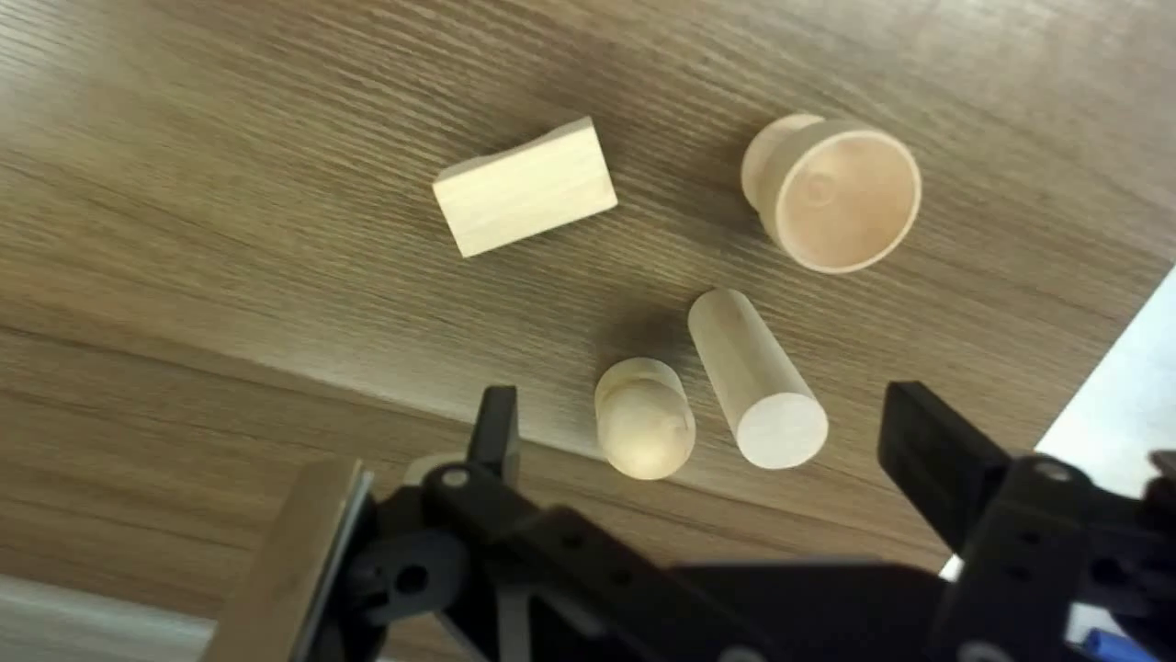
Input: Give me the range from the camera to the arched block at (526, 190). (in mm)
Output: Approx. 248 mm
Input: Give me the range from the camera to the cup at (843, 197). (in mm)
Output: Approx. 239 mm
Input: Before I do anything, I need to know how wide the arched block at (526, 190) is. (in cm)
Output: Approx. 3.2 cm
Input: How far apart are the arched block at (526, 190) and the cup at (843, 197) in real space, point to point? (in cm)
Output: Approx. 11.3 cm
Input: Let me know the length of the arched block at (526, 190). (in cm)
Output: Approx. 6.3 cm
